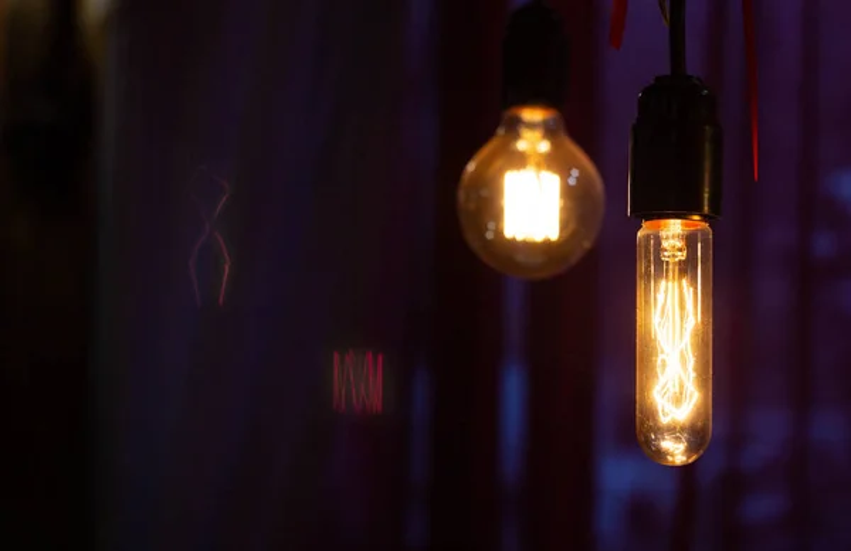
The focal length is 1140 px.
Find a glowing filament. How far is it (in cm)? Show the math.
Position in the image: (674, 337)
Endpoints: (672, 235), (675, 419)
Apparent size = √((675 - 672)² + (419 - 235)²) = 184 px
True size ≈ 7.7 cm
Distance = focal length · true size / apparent size = 1140 · 7.7 / 184 = 47.7 cm
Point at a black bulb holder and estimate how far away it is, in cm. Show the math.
Position in the image: (675, 152)
Endpoints: (672, 217), (678, 75)
Apparent size = √((678 - 672)² + (217 - 75)²) = 142 px
True size ≈ 5.6 cm
Distance = focal length · true size / apparent size = 1140 · 5.6 / 142 = 45.0 cm
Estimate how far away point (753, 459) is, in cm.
58.1
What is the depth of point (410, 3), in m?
0.689
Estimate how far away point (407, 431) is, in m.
0.675
